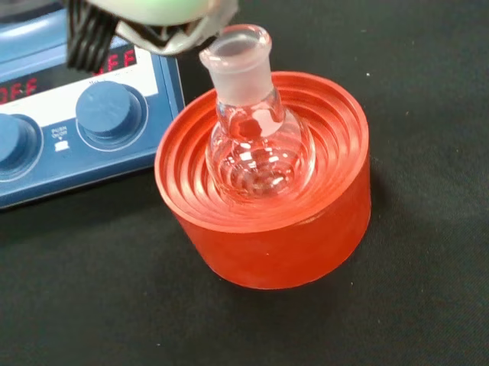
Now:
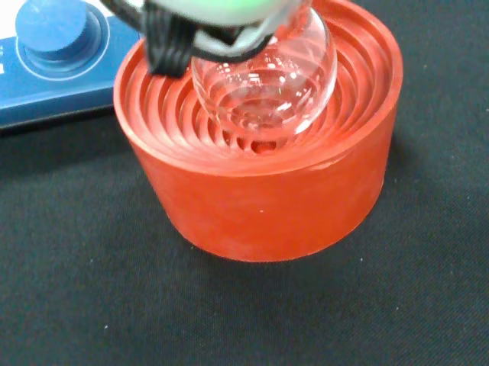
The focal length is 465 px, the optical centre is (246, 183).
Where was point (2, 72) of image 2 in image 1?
[67, 147]
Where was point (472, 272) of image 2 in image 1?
[438, 290]
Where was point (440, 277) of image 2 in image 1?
[413, 295]
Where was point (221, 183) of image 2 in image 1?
[234, 236]
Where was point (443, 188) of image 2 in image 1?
[418, 221]
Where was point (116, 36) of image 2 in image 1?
[153, 112]
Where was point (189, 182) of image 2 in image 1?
[212, 236]
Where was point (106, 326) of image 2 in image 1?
[159, 344]
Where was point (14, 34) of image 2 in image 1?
[74, 116]
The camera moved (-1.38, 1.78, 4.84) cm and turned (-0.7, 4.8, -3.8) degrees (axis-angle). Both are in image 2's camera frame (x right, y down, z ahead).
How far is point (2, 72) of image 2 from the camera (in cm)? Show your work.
Match in image 1: (67, 147)
Lens distortion: small
Corrected for the turn = (67, 147) rotated by (0.7, -4.8, 3.8) degrees = (24, 126)
Disparity in y = 126 - 72 = 54 px
Pixels from centre = 126 - 183 = -57 px
Depth = (focal length * move down - pixels from centre * move ahead) / disparity = (465 * 1.78 - (-57) * 4.84) / 54 = (827.7 - (-275.88)) / 54 = 1103.58 / 54 = 20.4 cm
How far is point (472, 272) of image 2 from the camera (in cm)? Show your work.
Match in image 1: (438, 290)
Lens distortion: small
Corrected for the turn = (438, 290) rotated by (0.7, -4.8, 3.8) degrees = (386, 292)
Disparity in x = 386 - 472 = -86 px
Pixels from centre = 386 - 246 = 140 px
Depth = (focal length * move right - pixels from centre * move ahead) / disparity = (465 * (-1.38) - 140 * 4.84) / (-86) = (-641.7 - 677.6) / (-86) = -1319.3 / (-86) = 15.3 cm
